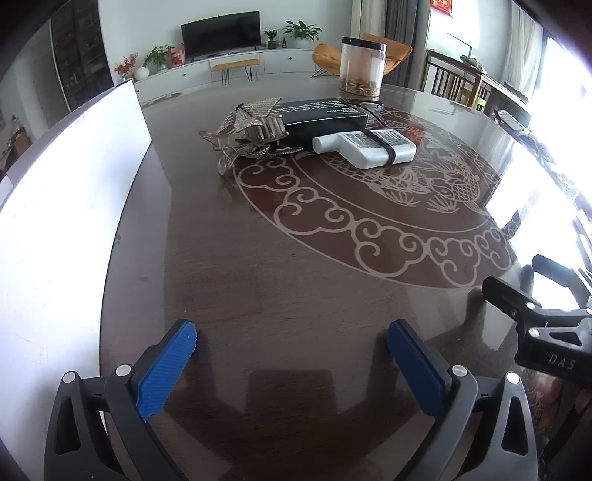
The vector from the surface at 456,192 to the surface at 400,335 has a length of 17.8 centimetres.
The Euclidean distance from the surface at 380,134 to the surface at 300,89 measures 24.1 centimetres.
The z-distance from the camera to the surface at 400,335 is 9.5 centimetres.
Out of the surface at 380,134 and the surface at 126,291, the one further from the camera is the surface at 380,134.
